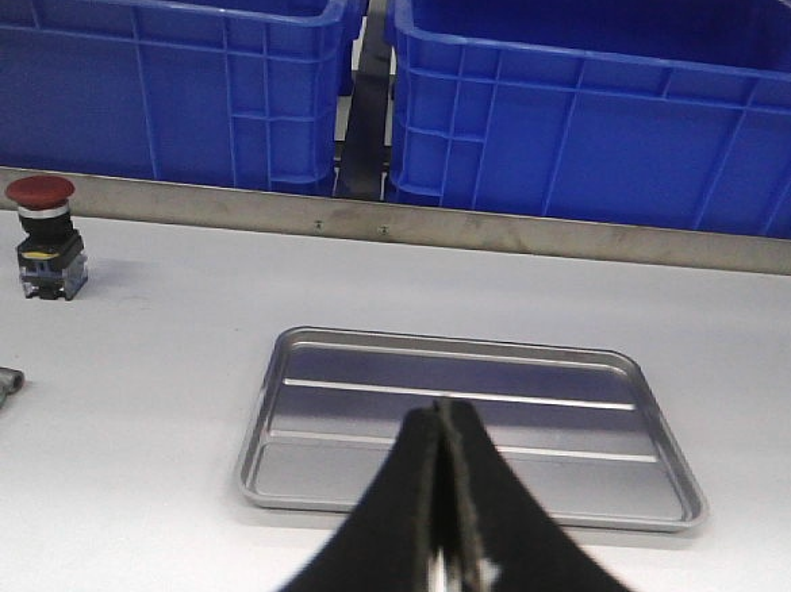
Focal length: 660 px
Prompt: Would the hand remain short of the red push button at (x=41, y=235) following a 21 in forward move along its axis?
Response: Nope

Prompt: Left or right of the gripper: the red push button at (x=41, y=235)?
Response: left

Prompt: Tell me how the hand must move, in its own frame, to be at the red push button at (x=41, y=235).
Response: Left: 10.0 in; down: 2.3 in; forward: 12.4 in

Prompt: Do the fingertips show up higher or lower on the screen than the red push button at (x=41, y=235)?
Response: Lower

